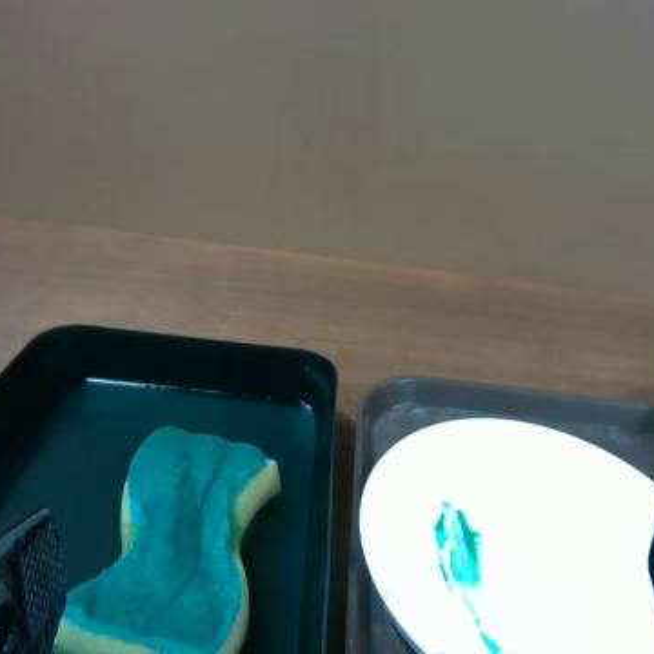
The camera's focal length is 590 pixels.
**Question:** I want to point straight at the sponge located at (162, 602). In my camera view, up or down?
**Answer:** It's down.

